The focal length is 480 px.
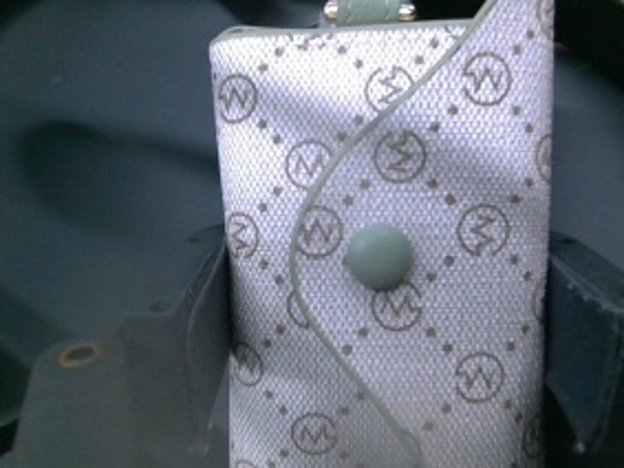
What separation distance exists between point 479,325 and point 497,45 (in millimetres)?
46

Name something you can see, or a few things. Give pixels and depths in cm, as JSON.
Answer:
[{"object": "grey key pouch", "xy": [384, 252], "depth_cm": 7.8}]

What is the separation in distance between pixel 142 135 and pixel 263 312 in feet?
0.342

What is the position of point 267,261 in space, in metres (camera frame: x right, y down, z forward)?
(-0.008, 0.005, 0.084)

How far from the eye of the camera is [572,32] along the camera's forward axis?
107 mm

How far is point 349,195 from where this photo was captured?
8.0cm

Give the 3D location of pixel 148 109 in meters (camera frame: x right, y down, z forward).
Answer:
(-0.055, -0.042, 0.165)

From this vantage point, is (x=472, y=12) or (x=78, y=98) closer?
(x=472, y=12)

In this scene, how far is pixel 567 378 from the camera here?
77 millimetres

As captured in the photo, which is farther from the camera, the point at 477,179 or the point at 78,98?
the point at 78,98

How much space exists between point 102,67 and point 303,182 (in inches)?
5.16

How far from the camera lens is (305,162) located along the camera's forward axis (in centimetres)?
8.1

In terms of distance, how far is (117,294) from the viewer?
0.161 meters

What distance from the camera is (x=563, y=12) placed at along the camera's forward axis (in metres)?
0.104

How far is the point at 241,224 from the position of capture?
0.085 meters

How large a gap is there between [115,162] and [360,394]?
0.126 metres

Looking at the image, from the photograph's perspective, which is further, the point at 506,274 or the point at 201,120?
the point at 201,120

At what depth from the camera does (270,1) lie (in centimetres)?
14.9
